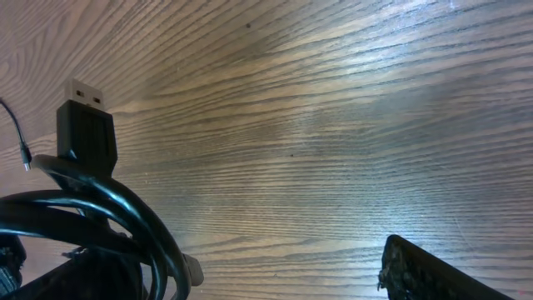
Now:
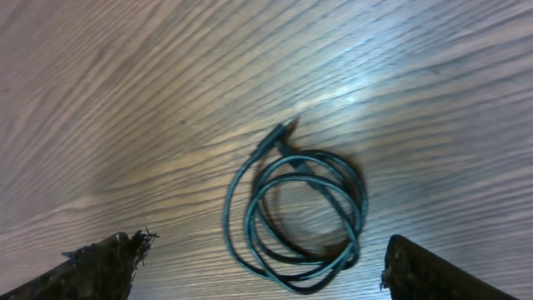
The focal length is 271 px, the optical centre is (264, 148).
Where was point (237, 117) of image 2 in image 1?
[311, 23]
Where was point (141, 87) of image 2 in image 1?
out of view
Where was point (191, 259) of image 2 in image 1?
[237, 170]
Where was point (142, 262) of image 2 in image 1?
[188, 170]
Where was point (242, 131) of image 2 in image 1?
[314, 38]
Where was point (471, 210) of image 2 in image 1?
out of view
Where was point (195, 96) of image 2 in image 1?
out of view
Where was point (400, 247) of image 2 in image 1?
on the gripper
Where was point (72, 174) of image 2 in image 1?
[123, 77]
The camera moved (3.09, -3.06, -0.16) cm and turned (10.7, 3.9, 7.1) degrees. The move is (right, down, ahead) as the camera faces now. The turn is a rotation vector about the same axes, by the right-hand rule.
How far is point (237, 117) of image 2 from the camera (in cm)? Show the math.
Match in image 1: (311, 23)
Lens distortion: small
Without the rotation = (311, 23) rotated by (-10.7, -3.9, -7.1) degrees = (278, 77)
Shift in x = 278 − 237 = 41 px
Pixels from centre = 278 − 264 = 14 px
Depth = (focal length × move right − pixels from centre × move ahead) ÷ shift = (271 × 3.09 − 14 × (-0.16)) ÷ 41 = (837.39 − (-2.24)) ÷ 41 = 839.63 ÷ 41 = 20.5 cm
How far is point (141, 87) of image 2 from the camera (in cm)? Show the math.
Match in image 1: out of view, so can't triangulate
Estimated depth ≈ 23.5 cm
